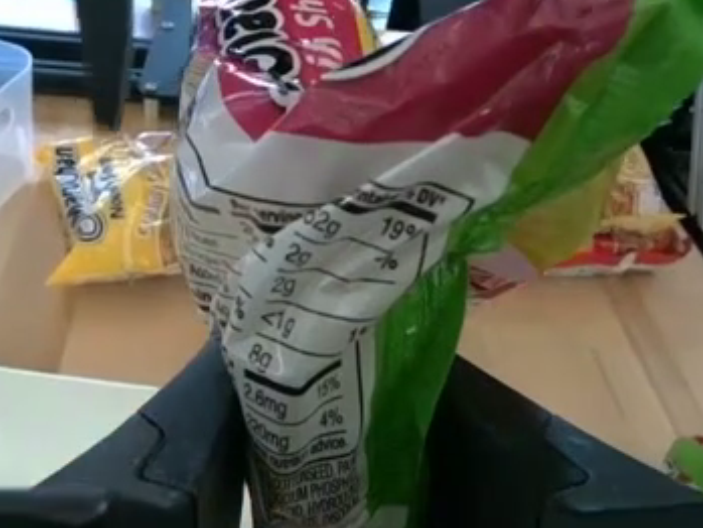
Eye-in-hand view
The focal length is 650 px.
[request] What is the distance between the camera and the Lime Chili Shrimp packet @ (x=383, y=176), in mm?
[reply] 64
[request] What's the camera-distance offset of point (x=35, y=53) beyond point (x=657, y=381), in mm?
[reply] 99
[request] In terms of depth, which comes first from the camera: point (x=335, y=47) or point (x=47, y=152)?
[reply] point (x=335, y=47)
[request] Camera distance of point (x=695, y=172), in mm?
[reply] 531
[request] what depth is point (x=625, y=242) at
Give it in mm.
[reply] 439
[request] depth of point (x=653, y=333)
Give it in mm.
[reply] 432
